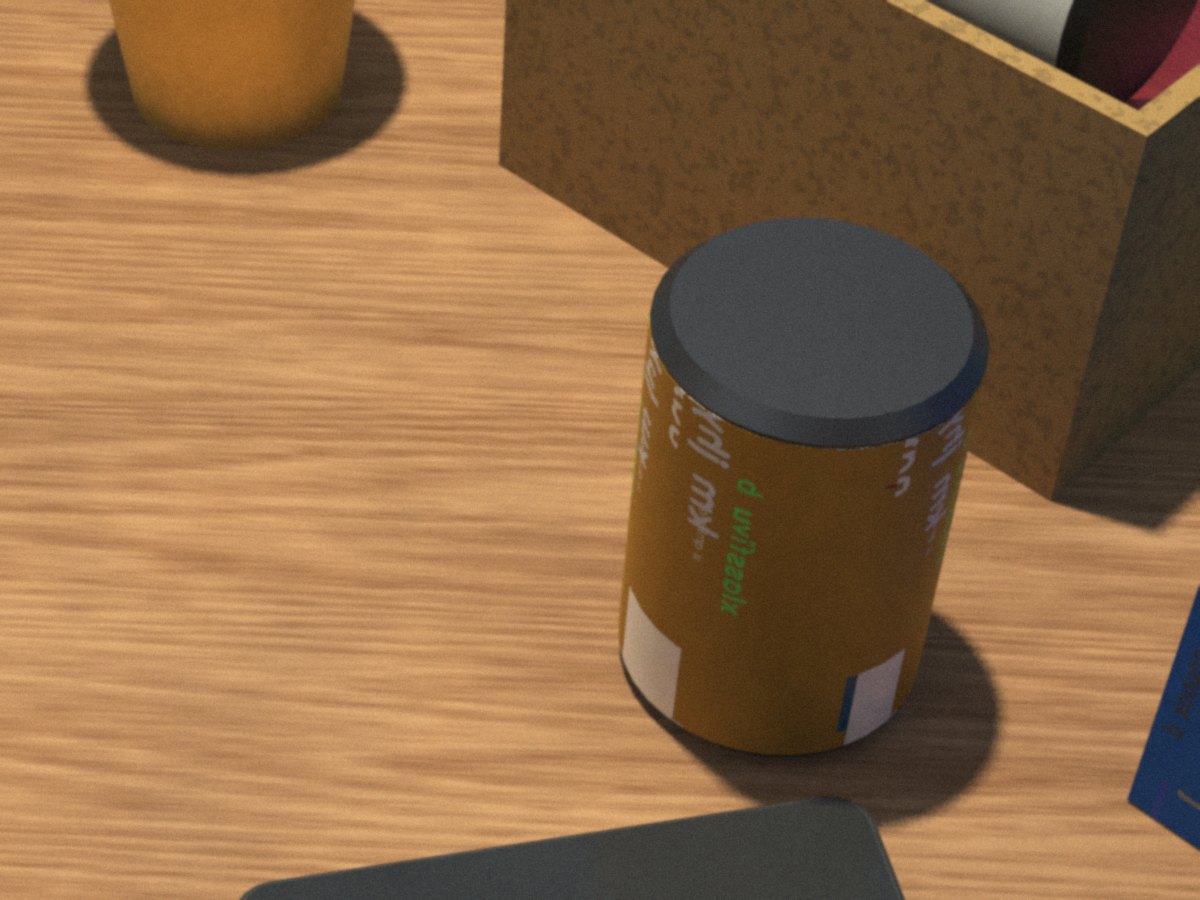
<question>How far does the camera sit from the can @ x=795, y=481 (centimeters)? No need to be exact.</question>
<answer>roughly 53 centimetres</answer>
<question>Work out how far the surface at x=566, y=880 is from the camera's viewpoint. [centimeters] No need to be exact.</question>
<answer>roughly 56 centimetres</answer>
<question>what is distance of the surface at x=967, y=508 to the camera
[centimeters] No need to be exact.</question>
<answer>roughly 66 centimetres</answer>
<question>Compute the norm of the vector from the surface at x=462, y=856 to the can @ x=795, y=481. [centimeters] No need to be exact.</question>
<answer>roughly 11 centimetres</answer>
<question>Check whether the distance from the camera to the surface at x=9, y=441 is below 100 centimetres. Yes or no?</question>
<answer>yes</answer>
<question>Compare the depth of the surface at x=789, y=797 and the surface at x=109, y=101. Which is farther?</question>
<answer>the surface at x=109, y=101</answer>
